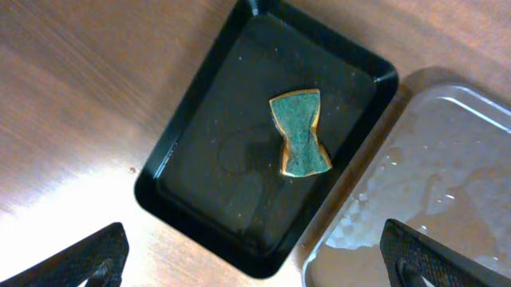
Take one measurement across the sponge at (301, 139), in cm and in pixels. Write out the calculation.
Real size: about 9.2 cm
Endpoints: (293, 92), (308, 175)
Apparent size = sqrt((308 - 293)^2 + (175 - 92)^2) = 84 px
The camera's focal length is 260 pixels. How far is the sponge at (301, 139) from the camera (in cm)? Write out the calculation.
Depth = focal length * real size / apparent size = 260 * 9.2 / 84 = 28.5 cm
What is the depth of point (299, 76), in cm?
30.6
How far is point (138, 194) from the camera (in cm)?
29.8
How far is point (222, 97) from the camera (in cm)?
31.6
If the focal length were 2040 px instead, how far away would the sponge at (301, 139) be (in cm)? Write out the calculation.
Depth = focal length * real size / apparent size = 2040 * 9.2 / 84 = 223.4 cm
